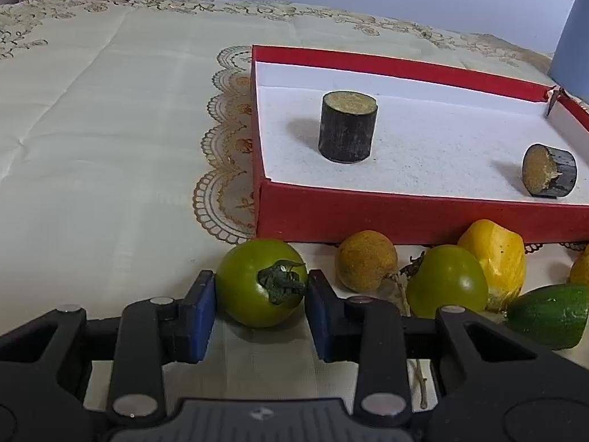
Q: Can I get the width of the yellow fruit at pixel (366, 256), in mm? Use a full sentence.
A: In reality, the yellow fruit at pixel (366, 256) is 28 mm wide.
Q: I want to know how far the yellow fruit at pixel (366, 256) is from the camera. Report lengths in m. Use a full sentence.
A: The estimated depth of the yellow fruit at pixel (366, 256) from the camera is 0.172 m.
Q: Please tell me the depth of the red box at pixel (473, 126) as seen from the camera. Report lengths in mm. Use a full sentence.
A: The distance from the camera to the red box at pixel (473, 126) is 323 mm.
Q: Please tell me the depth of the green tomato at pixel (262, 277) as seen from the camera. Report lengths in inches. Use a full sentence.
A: Along the camera's viewing axis, the green tomato at pixel (262, 277) is 5.4 in out.
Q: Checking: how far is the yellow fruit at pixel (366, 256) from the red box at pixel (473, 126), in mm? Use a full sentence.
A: Measured point to point, the yellow fruit at pixel (366, 256) and the red box at pixel (473, 126) are 217 mm apart.
